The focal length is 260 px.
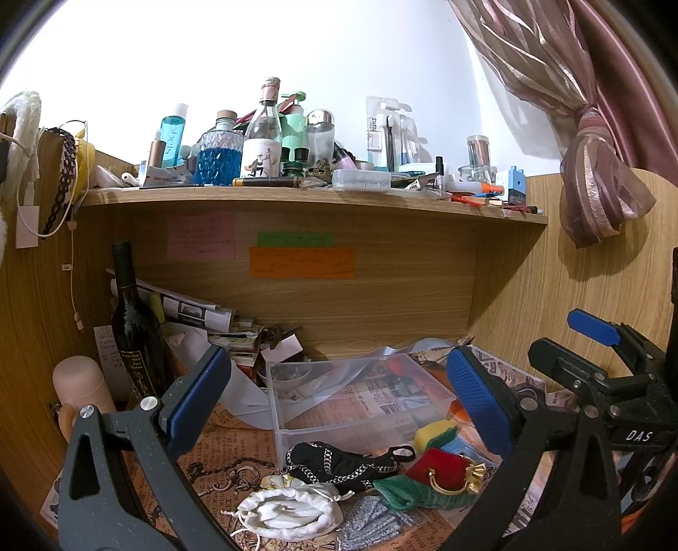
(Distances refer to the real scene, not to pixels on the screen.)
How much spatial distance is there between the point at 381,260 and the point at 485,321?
303 millimetres

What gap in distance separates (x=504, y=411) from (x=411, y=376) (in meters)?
0.412

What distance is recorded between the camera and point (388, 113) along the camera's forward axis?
0.440 metres

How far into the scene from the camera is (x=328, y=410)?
0.397 meters

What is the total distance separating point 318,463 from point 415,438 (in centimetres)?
15.0

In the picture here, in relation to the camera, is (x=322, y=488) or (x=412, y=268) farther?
(x=412, y=268)

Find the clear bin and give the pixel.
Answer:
(360, 399)

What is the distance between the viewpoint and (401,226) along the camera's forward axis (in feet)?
1.764

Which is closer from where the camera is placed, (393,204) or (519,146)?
(393,204)

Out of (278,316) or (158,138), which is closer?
(158,138)

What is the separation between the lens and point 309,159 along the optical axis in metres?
0.369

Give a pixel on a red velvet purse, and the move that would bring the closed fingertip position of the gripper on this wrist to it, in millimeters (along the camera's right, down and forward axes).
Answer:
(441, 466), offset (117, 186, 91)

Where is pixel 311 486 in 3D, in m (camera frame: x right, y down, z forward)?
(-0.028, 0.214, 0.197)

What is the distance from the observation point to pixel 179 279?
1.493ft

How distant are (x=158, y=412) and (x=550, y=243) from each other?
55.4 cm

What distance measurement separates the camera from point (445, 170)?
353 millimetres

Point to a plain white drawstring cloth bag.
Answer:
(290, 511)

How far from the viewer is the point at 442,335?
611 mm

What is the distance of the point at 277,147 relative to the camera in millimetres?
296

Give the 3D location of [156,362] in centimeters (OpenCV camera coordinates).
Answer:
(-23.8, 11.5, 26.3)

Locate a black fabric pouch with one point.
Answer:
(339, 464)
